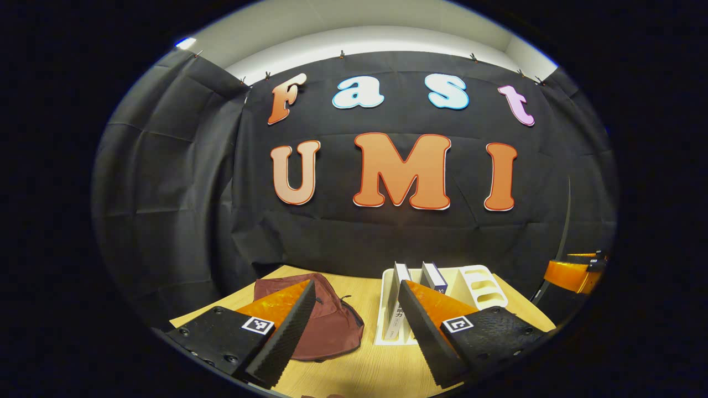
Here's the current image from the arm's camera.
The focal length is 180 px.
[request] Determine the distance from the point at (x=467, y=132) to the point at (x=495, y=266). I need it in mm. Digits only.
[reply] 683
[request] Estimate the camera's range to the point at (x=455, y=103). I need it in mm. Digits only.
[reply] 535
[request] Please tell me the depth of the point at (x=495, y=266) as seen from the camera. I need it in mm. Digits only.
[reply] 568
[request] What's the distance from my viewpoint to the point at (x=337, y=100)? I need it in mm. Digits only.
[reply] 676
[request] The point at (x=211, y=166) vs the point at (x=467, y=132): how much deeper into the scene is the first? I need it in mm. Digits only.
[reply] 145
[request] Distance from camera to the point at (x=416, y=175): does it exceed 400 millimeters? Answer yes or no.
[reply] Yes.
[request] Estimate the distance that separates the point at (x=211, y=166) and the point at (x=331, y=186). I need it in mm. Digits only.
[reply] 662
